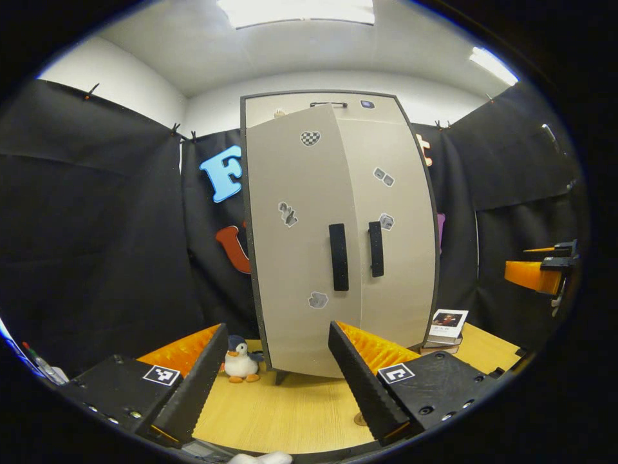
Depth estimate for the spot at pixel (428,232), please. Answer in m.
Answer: 0.488 m.
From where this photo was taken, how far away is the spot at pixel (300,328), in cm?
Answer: 46.4 cm.
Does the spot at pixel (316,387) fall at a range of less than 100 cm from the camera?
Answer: Yep.
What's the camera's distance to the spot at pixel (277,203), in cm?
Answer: 46.8 cm.
